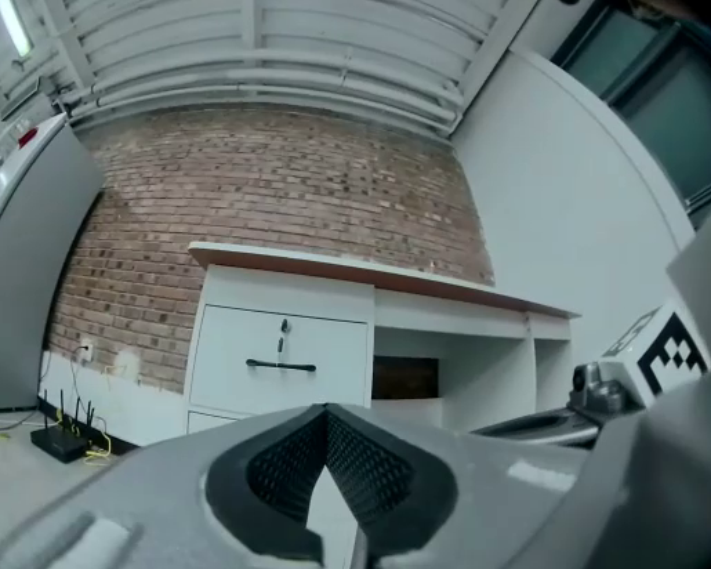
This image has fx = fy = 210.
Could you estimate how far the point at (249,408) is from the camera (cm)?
28 centimetres.
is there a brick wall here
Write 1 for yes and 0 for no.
1
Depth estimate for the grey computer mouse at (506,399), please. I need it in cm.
No grey computer mouse in view, so I can't say.
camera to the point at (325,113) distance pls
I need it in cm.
149 centimetres.
